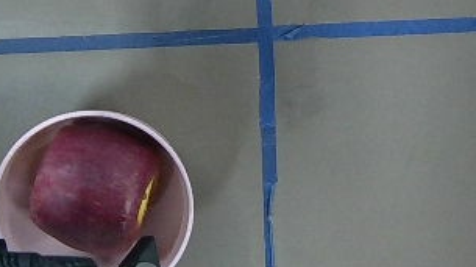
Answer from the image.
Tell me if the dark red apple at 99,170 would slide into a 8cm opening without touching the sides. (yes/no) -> Yes
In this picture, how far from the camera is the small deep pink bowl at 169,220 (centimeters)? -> 44.3
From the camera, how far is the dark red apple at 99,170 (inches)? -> 16.4
